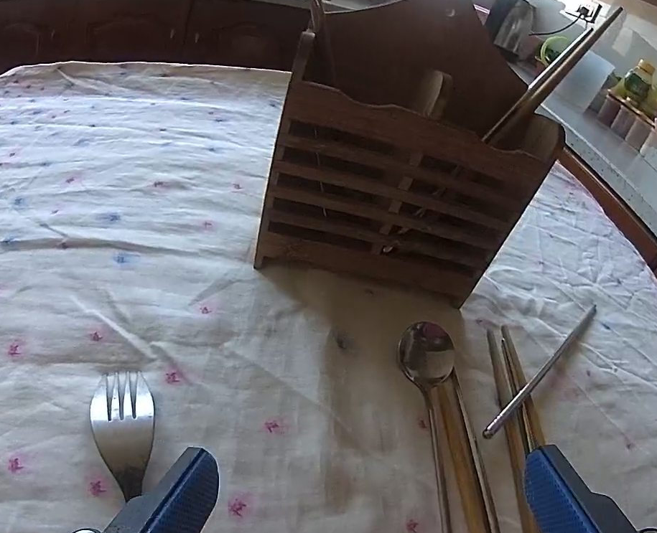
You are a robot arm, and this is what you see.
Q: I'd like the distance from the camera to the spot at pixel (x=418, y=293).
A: 28.9 cm
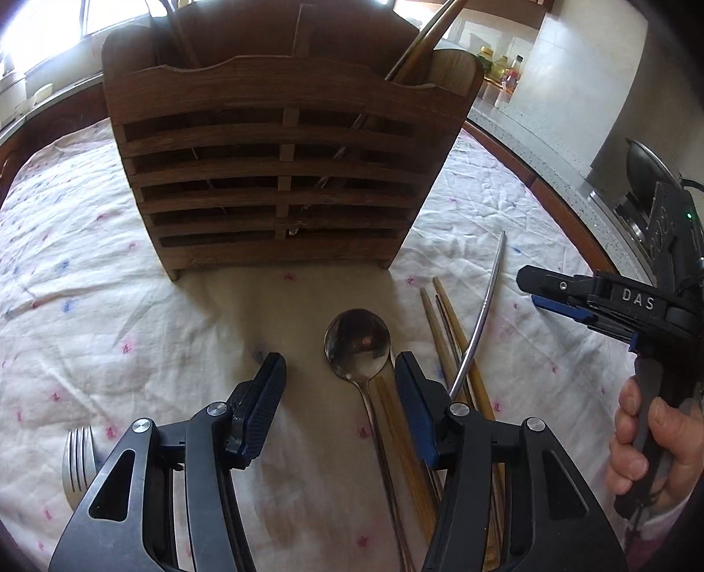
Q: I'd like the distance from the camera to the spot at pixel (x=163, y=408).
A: 9.8 cm
